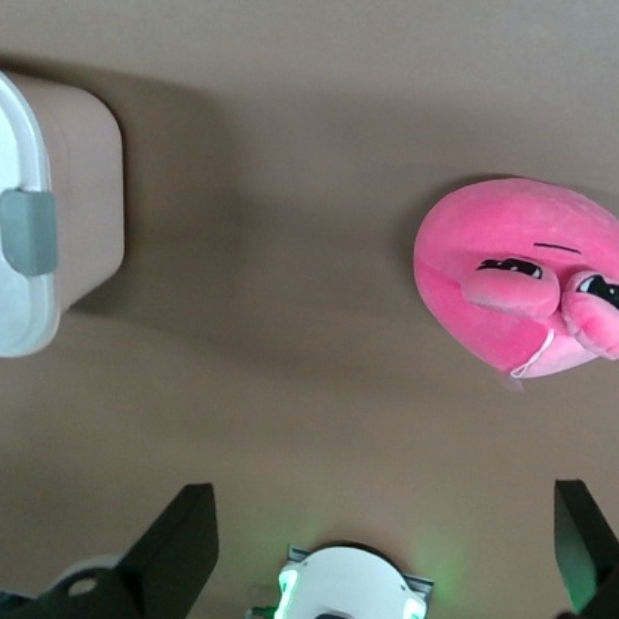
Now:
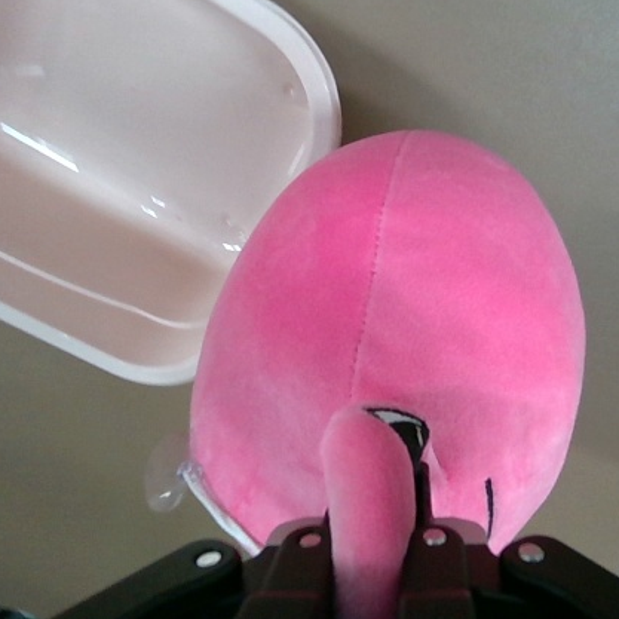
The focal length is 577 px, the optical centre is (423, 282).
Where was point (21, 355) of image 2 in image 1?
[3, 386]
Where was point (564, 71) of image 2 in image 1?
[276, 69]
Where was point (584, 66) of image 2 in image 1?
[288, 60]
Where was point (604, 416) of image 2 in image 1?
[428, 342]
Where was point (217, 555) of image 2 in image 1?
on the gripper
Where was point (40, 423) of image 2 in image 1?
[32, 438]
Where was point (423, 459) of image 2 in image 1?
moved
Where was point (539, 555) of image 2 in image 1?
on the gripper
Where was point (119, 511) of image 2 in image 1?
[105, 501]
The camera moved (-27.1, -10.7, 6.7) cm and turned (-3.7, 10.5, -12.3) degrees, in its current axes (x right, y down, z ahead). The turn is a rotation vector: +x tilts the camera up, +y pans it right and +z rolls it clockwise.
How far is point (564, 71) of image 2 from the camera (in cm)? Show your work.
In image 1: (276, 69)
Lens distortion: small
Corrected for the turn = (276, 69) rotated by (3.7, -10.5, 12.3) degrees = (210, -30)
Shift in x = 210 − 564 = -354 px
Pixels from centre = 210 − 423 = -213 px
Depth = (focal length × move right − pixels from centre × move ahead) / shift = (577 × (-27.1) − (-213) × 6.7) / (-354) = (-15636.7 − (-1427.1)) / (-354) = -14209.6 / (-354) = 40.1 cm
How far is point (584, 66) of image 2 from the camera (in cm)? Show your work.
In image 1: (288, 60)
Lens distortion: small
Corrected for the turn = (288, 60) rotated by (3.7, -10.5, 12.3) degrees = (226, -36)
Shift in x = 226 − 584 = -358 px
Pixels from centre = 226 − 423 = -197 px
Depth = (focal length × move right − pixels from centre × move ahead) / shift = (577 × (-27.1) − (-197) × 6.7) / (-358) = (-15636.7 − (-1319.9)) / (-358) = -14316.8 / (-358) = 40.0 cm
